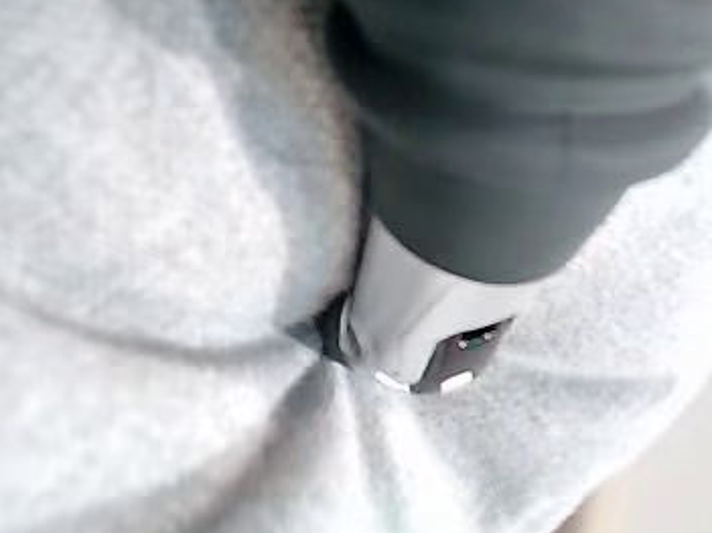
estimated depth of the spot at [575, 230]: 79 mm
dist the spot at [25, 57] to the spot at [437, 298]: 58 mm
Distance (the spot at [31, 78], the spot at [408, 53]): 41 mm
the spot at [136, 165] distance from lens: 69 mm
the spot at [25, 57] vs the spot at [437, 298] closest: The spot at [25, 57]
